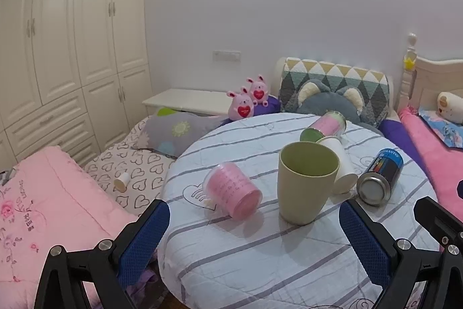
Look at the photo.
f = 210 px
Looking at the green cup at (308,166), how wide is it (m)? Leave out the unit. 0.069
Estimate the pink cup at (226,184)'s real width, not how big it looks in the image. Report lengths in m. Leave out the unit. 0.056
The pink cup at (226,184) length (m)? Leave out the unit. 0.085
